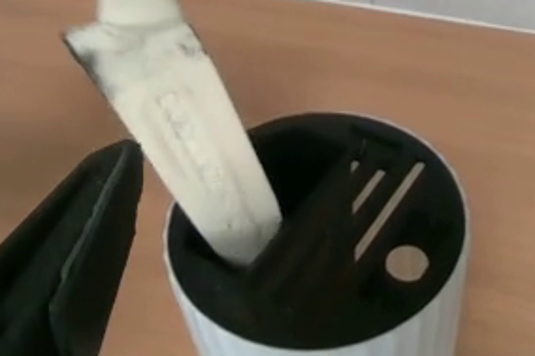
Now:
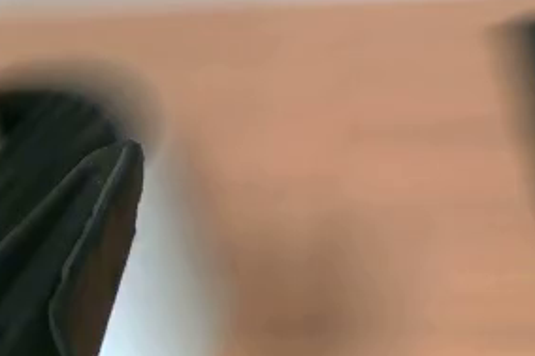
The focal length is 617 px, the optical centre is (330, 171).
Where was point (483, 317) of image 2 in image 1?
out of view
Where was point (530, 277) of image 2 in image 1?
out of view
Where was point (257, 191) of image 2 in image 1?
out of view
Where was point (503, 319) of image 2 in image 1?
out of view
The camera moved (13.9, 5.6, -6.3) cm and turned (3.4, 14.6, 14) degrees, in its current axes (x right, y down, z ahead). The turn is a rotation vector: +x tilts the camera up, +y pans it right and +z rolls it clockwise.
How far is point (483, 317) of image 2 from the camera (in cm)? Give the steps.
Match in image 1: out of view, so can't triangulate
Depth by eye ≈ 47.6 cm
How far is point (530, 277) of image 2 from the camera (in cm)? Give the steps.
Match in image 1: out of view, so can't triangulate
Depth by eye ≈ 49.8 cm
